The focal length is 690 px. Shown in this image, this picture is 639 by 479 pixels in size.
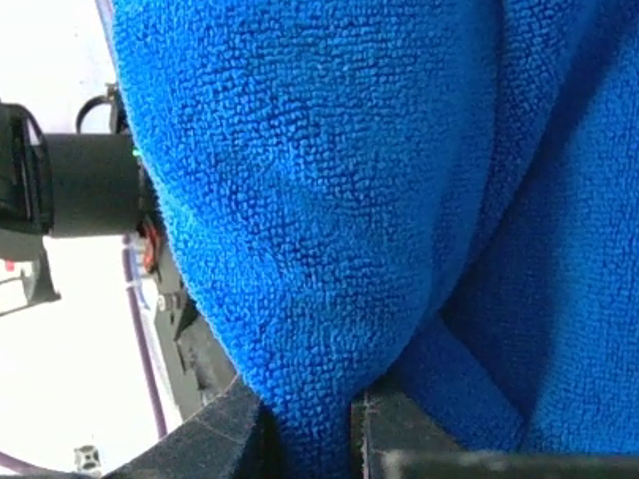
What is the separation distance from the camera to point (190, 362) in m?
0.407

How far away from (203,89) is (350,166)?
0.024 meters

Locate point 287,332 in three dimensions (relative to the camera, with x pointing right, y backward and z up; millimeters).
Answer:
(-5, -100, -14)

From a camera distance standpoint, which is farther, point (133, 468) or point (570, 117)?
point (570, 117)

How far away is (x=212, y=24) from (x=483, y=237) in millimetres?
62

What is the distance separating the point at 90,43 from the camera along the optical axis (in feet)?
1.959

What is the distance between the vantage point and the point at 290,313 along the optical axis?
0.100 metres

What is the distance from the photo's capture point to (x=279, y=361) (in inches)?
3.97

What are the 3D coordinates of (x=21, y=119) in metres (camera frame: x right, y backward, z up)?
(-0.168, -0.399, 0.067)

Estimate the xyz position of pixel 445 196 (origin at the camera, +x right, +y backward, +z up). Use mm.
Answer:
(20, -109, 7)

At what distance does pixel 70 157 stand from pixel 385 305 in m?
0.331

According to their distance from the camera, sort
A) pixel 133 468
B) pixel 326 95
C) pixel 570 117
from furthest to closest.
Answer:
pixel 570 117
pixel 326 95
pixel 133 468

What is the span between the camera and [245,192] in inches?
3.93

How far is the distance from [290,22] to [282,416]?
2.21 inches

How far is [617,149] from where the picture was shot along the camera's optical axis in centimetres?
11.7

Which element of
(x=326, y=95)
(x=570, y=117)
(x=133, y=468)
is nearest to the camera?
(x=133, y=468)

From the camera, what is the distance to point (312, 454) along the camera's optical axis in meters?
0.102

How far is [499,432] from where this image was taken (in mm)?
131

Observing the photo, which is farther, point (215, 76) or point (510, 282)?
point (510, 282)

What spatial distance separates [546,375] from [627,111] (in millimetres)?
52

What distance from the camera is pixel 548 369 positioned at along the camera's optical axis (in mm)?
132
